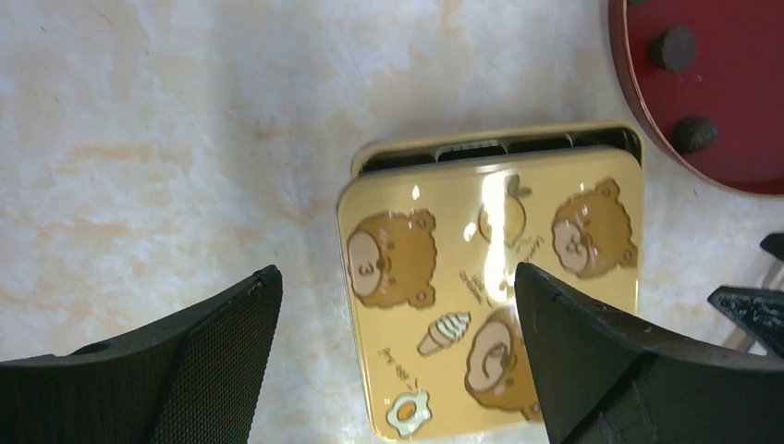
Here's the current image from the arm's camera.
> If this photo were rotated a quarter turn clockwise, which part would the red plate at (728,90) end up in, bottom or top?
Bottom
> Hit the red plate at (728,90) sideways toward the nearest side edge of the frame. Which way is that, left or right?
Right
